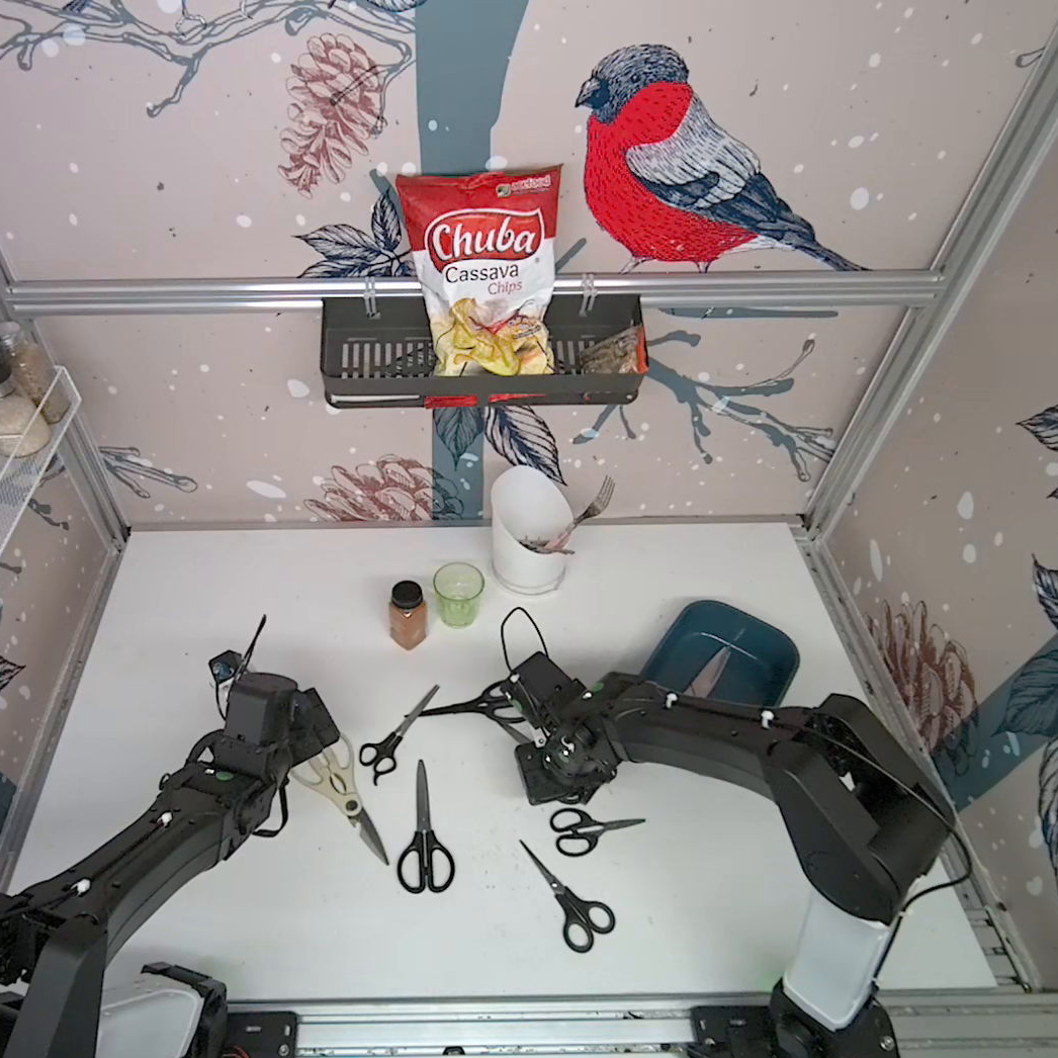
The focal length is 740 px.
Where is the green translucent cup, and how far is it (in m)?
(458, 587), 1.090 m
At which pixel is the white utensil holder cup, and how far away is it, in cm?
(531, 514), 107.8 cm
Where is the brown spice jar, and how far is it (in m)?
(409, 606), 1.008 m
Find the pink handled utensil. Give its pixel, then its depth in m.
(604, 497), 1.051 m
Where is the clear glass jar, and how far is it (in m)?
(32, 366), 0.863 m
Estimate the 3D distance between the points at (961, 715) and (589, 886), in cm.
54.1
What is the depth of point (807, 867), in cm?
51.7
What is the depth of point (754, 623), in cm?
104.1
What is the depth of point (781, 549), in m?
1.209
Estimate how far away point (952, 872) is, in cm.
88.1
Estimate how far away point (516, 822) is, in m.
0.905
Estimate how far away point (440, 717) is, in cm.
99.9
